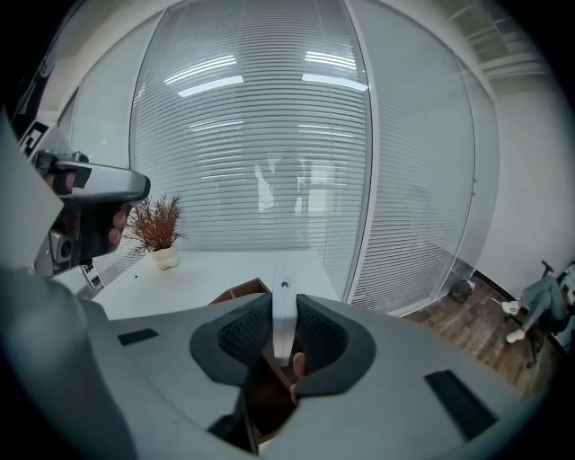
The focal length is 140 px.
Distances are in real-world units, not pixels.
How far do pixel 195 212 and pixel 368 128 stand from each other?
30.28 inches

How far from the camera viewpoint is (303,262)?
18.75 inches

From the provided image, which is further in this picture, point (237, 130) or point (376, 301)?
point (376, 301)

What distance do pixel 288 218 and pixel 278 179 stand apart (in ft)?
0.515

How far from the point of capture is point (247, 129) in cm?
41.1

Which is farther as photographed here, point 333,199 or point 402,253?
point 402,253

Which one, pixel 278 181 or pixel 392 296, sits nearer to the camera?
pixel 278 181

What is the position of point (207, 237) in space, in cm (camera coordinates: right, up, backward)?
(-34.6, -4.0, -53.3)

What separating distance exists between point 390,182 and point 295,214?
0.430 metres

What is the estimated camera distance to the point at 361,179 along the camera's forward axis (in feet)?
1.598

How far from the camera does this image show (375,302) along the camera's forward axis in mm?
731

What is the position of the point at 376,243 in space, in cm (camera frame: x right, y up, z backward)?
(42.3, -6.9, -57.1)

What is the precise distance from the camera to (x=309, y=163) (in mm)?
463

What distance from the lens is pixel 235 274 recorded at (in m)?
0.407

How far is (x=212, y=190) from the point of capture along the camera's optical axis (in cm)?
47.4

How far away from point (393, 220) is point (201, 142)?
874 mm

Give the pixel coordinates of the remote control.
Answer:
[283, 315]

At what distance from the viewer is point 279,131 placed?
42.0 cm
